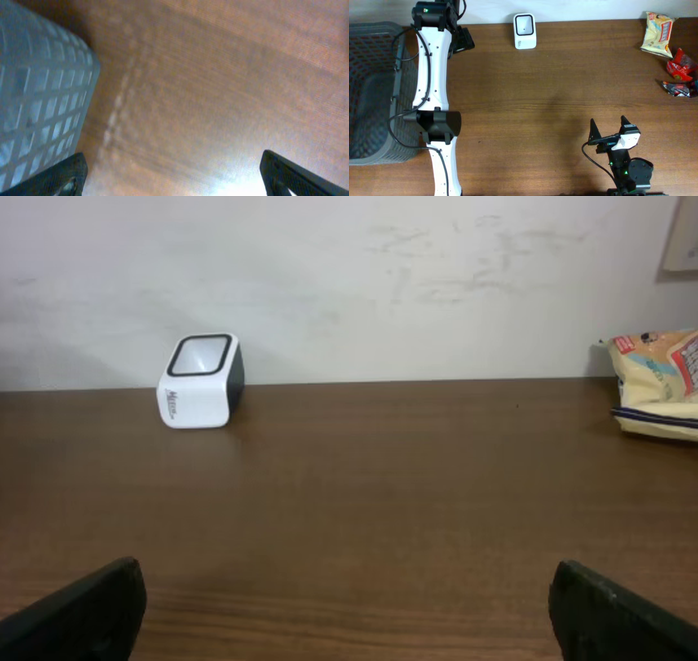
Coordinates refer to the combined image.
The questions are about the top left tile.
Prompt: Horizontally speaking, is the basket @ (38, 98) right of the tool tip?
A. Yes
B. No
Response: B.

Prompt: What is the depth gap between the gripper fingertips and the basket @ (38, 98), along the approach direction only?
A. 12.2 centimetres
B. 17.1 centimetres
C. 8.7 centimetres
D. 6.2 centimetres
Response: C.

